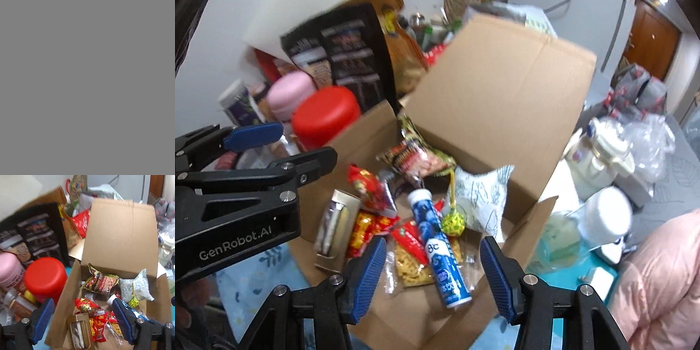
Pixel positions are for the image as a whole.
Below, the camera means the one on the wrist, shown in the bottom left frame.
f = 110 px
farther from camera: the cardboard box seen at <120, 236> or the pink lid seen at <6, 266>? The cardboard box.
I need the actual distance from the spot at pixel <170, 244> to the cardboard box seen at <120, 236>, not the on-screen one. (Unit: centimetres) 20.2 cm.
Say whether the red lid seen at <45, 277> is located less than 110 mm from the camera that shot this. No.
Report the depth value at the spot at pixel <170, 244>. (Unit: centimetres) 30.1 cm.
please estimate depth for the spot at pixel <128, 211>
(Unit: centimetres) 31.1 cm.
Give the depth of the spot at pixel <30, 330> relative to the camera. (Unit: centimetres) 6.2 cm.
